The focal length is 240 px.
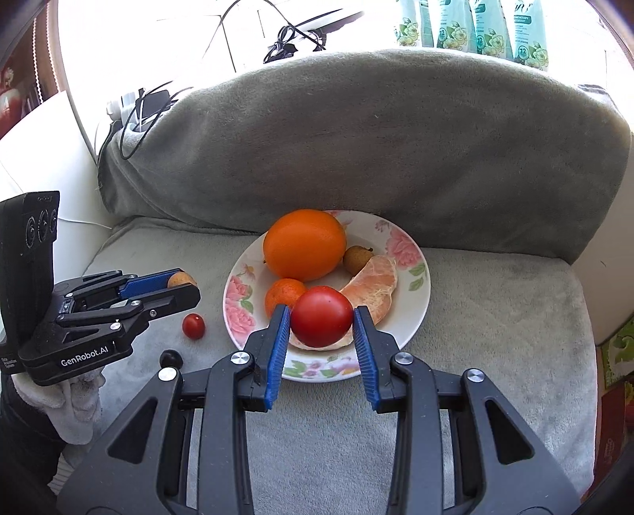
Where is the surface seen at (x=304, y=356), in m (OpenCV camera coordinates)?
(-0.010, 0.078, 0.168)

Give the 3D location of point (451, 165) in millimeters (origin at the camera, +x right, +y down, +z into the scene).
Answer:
(110, -70, 171)

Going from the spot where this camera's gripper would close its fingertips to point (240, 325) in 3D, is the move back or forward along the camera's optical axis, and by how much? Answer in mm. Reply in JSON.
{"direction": "forward", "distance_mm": 59}

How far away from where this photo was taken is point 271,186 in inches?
9.64

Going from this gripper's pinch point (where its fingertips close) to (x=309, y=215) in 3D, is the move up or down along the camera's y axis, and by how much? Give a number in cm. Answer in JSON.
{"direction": "up", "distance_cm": 6.7}

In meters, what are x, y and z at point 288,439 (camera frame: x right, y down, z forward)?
(-0.022, 0.138, 0.138)

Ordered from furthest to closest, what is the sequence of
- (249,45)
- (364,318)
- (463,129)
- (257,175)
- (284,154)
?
(249,45) → (257,175) → (284,154) → (463,129) → (364,318)

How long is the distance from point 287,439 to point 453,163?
251mm

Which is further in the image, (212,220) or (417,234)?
(212,220)

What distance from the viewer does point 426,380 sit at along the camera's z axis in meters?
0.065

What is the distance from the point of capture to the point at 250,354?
80mm

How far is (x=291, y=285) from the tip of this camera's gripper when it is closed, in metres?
0.069

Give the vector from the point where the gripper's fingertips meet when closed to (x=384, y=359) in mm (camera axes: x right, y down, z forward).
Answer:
(22, 3, -50)

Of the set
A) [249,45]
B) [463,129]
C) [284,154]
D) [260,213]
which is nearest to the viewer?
[463,129]

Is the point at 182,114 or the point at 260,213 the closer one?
the point at 182,114

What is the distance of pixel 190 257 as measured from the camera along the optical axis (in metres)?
0.307

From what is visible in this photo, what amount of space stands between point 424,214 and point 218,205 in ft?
0.790

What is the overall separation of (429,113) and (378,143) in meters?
0.050

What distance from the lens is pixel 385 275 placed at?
196mm

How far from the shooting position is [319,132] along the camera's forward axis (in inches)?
7.47

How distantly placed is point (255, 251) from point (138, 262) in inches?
9.80

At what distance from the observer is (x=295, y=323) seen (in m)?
0.117

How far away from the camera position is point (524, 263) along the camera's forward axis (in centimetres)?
19.3

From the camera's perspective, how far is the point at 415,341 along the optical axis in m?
0.176

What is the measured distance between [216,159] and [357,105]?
5.84 inches

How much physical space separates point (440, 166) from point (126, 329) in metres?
0.251

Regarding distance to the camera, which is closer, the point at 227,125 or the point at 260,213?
the point at 227,125
